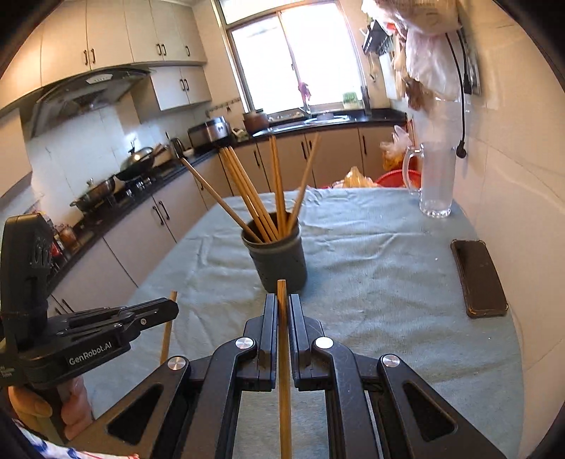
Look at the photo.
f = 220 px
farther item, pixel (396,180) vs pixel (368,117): pixel (368,117)
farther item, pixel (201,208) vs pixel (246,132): pixel (246,132)
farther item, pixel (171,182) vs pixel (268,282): pixel (171,182)
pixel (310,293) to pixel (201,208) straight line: 135.4cm
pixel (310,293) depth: 31.5cm
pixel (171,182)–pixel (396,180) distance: 125.2cm
